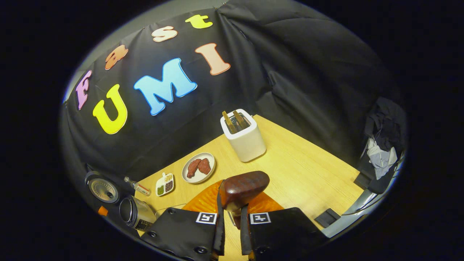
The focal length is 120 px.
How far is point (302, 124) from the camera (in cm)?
77.6
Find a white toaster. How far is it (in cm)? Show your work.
Position in the image: (243, 139)
Edges: (228, 140), (258, 127)
Size in the image = √((258 - 228)² + (140 - 127)²) = 33 px
True size ≈ 11.1 cm
Depth = focal length × true size / size in the image = 120 × 11.1 / 33 = 40.4 cm
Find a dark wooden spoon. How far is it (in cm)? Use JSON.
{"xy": [243, 185], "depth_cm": 6.9}
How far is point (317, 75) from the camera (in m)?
0.500
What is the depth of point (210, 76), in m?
0.690
